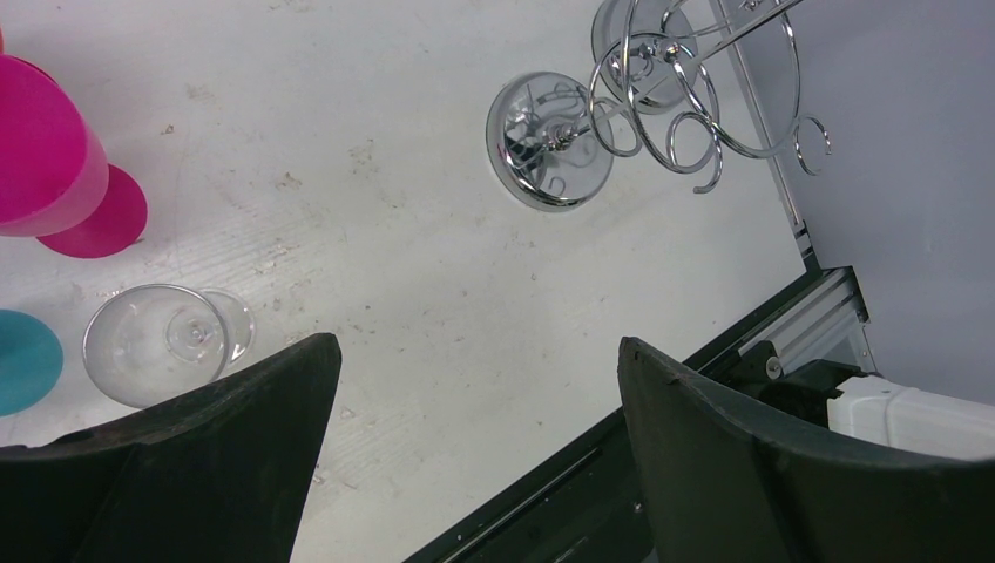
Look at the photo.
Aligning the TCP with the pink cup at 70,198 requires a shift to the left.
Measured along the approach axis, the fingertips are short of the pink cup at 70,198 by eleven centimetres.
